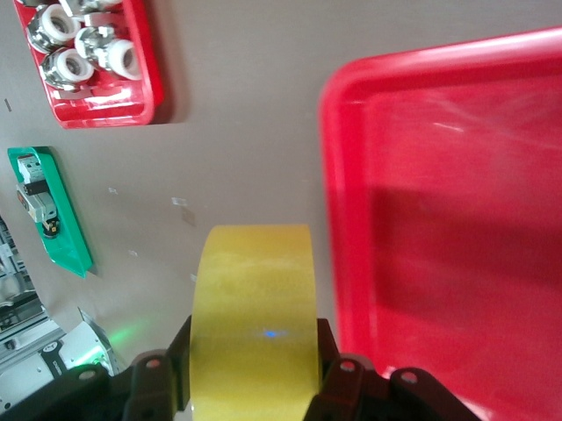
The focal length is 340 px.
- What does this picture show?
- A gripper holds a yellow roll that looks like tape above a grey surface with red and green trays on it.
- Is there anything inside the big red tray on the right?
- No, it looks empty.
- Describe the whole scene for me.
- A dark gripper at the bottom of the view holds a yellow roll over a grey surface. There's an empty red tray on the right, a smaller red tray of metal and white ring-shaped parts at the upper left, and a green tray with small light-coloured parts on the left. Some white and metallic equipment with a green glow sits at the lower left.
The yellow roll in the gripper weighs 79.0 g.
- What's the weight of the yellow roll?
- The yellow roll weighs 79.0 g.
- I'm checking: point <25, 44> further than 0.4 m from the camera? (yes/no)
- Yes.
